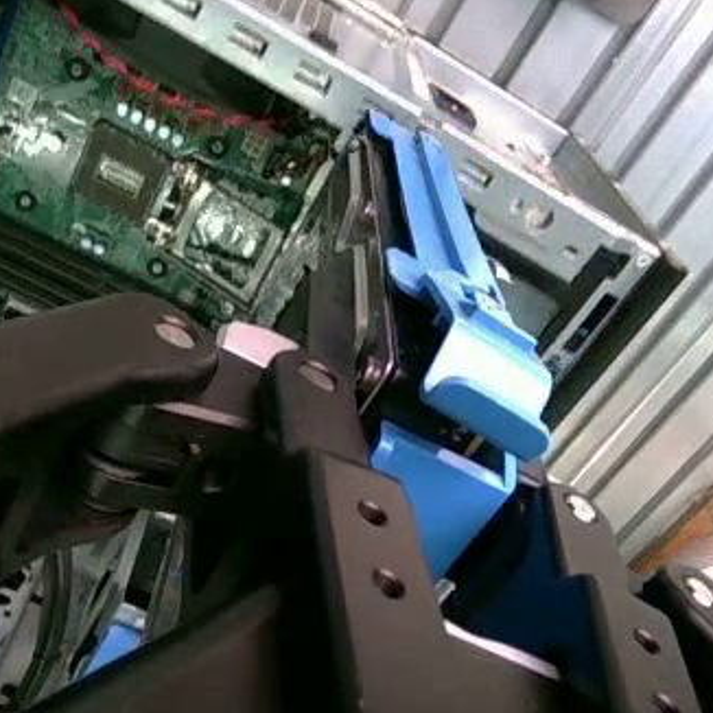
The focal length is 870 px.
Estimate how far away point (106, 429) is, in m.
0.101
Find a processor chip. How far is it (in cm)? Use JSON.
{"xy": [121, 171], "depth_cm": 43.5}
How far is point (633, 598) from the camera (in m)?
0.104
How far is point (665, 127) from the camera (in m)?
0.434
